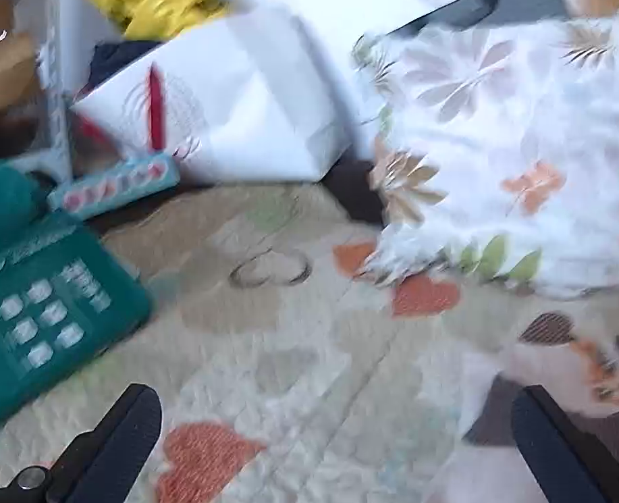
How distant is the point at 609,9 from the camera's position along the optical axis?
0.467 m

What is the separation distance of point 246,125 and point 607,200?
1.771 ft

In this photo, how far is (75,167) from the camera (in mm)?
756

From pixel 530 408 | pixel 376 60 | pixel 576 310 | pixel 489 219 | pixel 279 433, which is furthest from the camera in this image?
pixel 376 60

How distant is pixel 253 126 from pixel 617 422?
0.627m

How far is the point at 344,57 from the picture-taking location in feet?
2.455

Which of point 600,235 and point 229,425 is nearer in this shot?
point 229,425

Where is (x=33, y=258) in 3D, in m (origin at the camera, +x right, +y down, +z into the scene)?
(-0.319, 0.006, 0.403)

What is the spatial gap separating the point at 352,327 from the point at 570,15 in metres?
0.594

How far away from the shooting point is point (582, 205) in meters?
0.417

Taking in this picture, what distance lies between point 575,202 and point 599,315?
0.138 m

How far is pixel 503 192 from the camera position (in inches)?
18.25

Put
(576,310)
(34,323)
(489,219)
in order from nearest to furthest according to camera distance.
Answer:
(34,323), (576,310), (489,219)

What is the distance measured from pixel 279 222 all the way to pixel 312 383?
0.389 metres

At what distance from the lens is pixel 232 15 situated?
62.4 cm

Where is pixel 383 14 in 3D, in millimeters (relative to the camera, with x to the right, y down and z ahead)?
(133, -449, 685)

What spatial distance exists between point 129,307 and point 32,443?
0.184 metres

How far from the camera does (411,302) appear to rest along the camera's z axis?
1.511 ft

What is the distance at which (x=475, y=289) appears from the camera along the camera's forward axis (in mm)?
469

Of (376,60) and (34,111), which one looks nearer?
(376,60)

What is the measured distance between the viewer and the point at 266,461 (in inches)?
10.63

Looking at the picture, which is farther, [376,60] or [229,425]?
[376,60]

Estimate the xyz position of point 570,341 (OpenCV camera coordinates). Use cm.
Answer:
(26.5, 9.1, 35.7)
